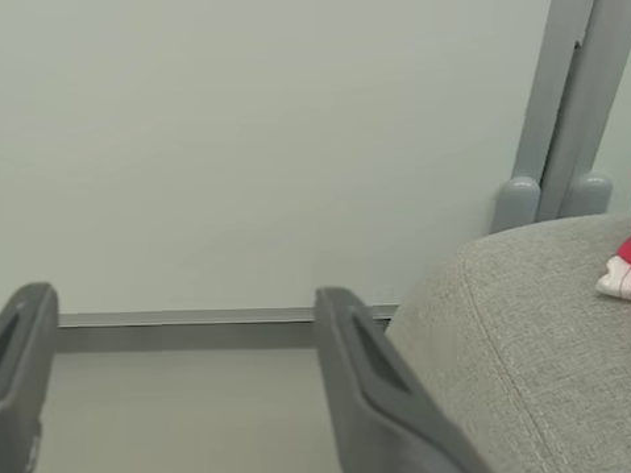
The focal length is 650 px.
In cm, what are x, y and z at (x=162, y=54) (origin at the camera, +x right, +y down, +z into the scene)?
(-13.9, -16.8, 58.6)

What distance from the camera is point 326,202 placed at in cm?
69.3

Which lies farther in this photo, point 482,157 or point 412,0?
point 482,157

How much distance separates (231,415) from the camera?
2.345 feet

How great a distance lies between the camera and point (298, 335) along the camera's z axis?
2.742 feet

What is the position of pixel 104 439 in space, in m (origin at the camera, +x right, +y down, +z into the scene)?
(-0.226, 0.222, 0.669)

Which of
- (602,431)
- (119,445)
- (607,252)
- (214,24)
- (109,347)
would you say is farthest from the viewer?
(109,347)

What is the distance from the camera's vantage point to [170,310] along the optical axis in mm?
740

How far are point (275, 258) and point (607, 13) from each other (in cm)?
37.6

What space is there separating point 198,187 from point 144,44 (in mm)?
156

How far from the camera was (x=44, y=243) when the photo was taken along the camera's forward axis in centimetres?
66.9

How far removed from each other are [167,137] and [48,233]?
0.176m

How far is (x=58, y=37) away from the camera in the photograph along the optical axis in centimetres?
56.1

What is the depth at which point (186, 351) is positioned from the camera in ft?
2.613

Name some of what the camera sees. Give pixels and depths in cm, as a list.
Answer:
- seat (611, 464): 28.1 cm

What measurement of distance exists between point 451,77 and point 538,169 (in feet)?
0.455

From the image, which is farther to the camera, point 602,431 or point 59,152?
point 59,152

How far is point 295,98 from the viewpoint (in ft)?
2.064
